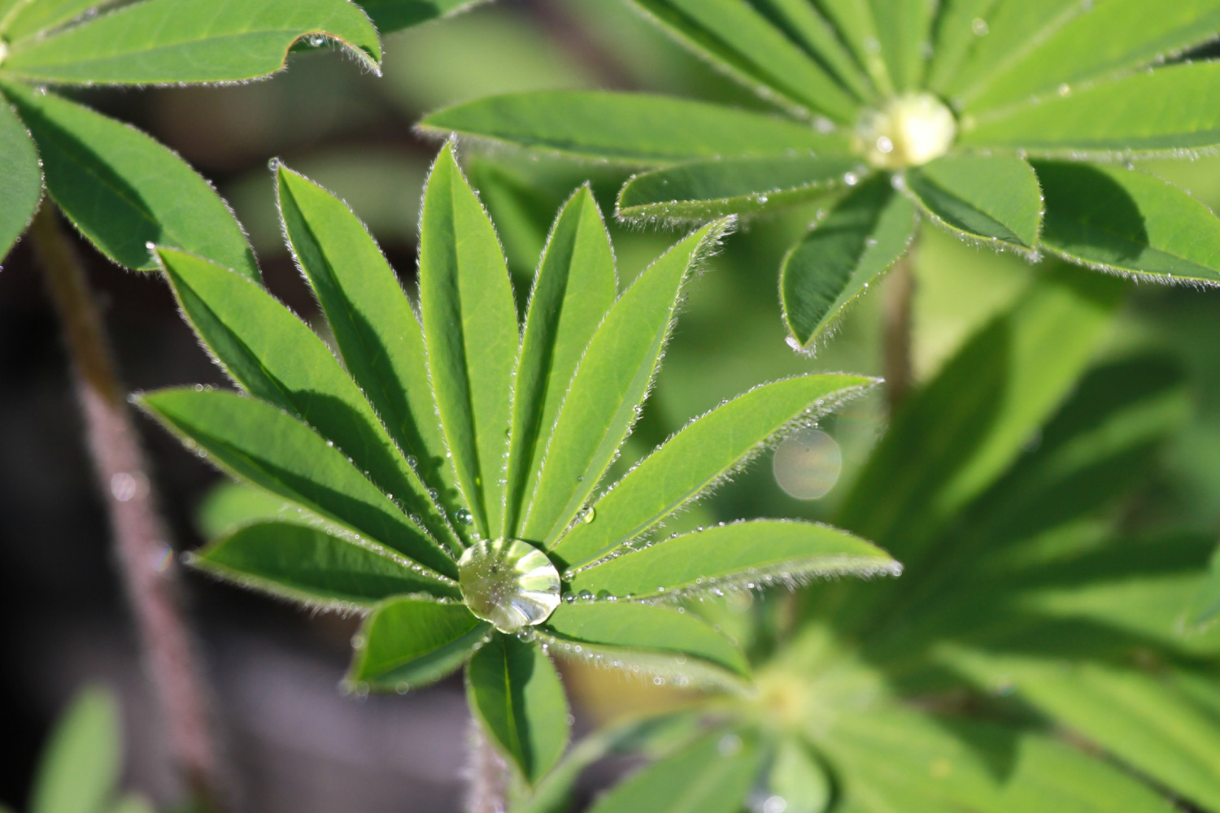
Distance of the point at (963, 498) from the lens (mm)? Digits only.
160
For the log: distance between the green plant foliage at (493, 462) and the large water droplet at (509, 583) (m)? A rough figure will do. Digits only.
0.01
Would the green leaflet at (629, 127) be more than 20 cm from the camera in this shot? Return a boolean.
False
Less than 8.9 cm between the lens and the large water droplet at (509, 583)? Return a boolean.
False
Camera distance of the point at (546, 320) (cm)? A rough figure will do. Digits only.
12
